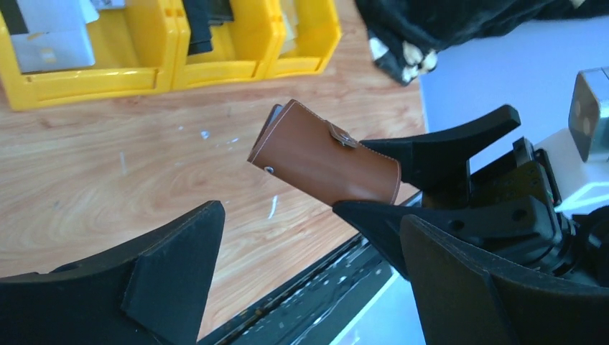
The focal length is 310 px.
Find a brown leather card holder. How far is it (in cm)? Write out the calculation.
Pixel: (305, 151)
Edge pixels: (264, 126), (395, 198)
Apparent size = √((395 − 264)² + (198 − 126)²) = 149 px
Physical size ≈ 10.2 cm
Depth = focal length × physical size ÷ apparent size = 310 × 10.2 ÷ 149 = 21.2 cm
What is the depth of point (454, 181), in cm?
24.9
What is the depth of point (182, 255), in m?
0.106
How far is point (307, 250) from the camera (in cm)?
47.8
